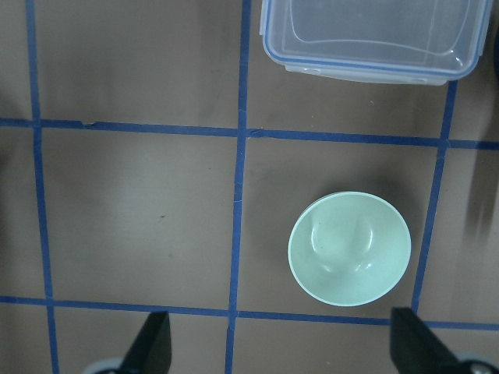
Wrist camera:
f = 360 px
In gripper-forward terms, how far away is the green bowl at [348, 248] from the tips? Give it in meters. 0.285
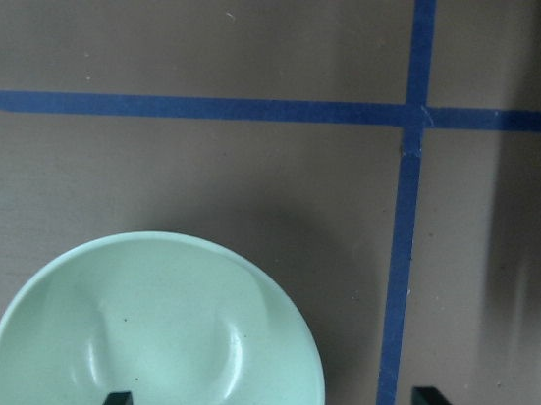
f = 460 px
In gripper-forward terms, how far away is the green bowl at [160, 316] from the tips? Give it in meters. 0.068
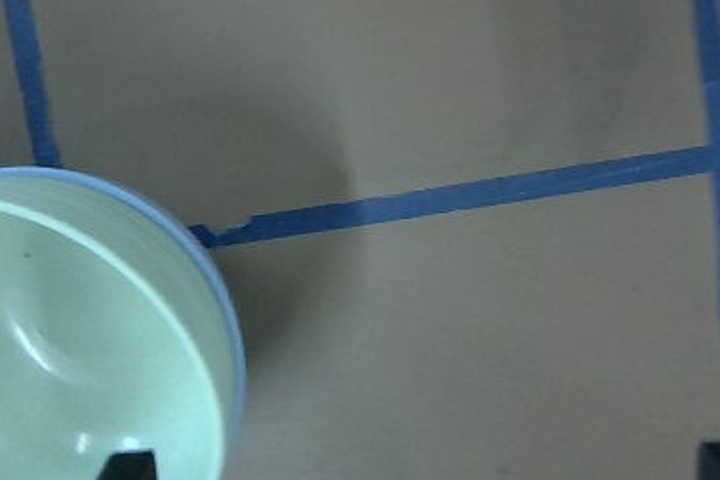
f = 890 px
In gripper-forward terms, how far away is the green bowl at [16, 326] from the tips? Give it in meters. 0.162
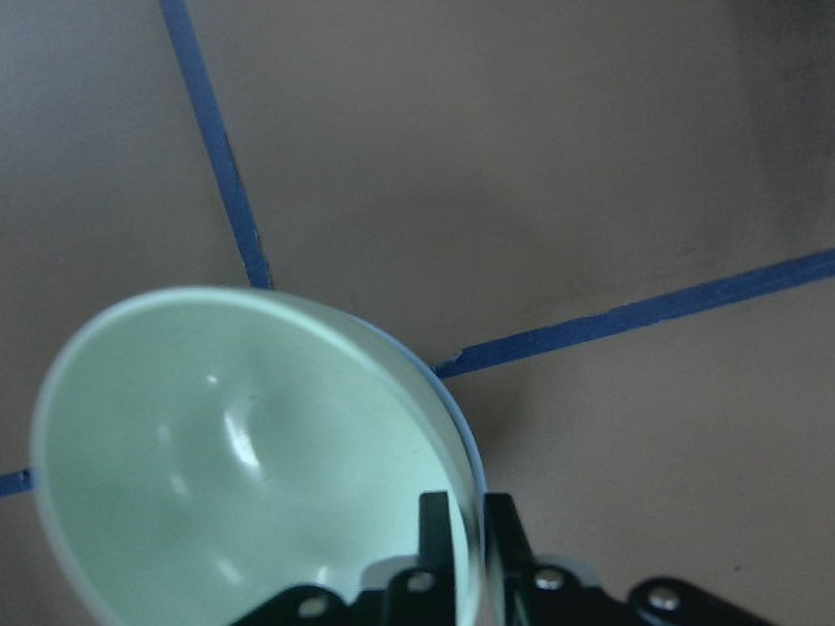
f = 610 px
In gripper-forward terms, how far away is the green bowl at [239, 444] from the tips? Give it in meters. 0.032
